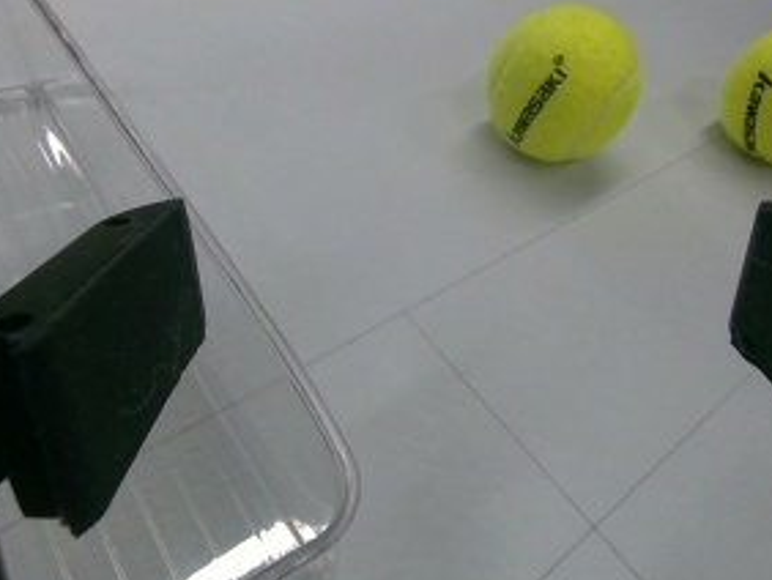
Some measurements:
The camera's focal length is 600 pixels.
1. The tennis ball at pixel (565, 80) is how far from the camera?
about 232 mm
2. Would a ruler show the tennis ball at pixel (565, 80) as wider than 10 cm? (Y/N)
N
